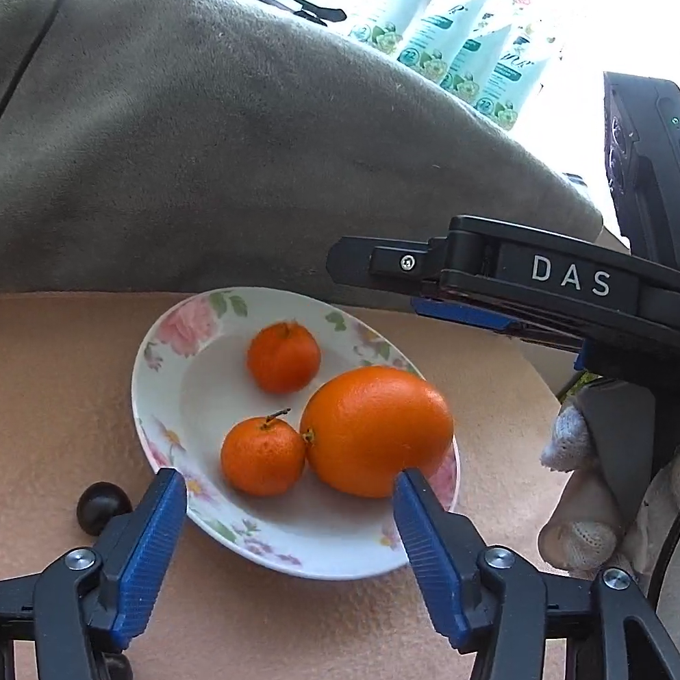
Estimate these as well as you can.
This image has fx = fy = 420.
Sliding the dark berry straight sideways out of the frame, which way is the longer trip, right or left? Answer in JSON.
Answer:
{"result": "right"}
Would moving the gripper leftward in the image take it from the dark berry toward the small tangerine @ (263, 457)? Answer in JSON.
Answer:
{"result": "no"}
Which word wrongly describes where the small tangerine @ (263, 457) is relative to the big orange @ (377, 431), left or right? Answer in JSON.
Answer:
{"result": "right"}
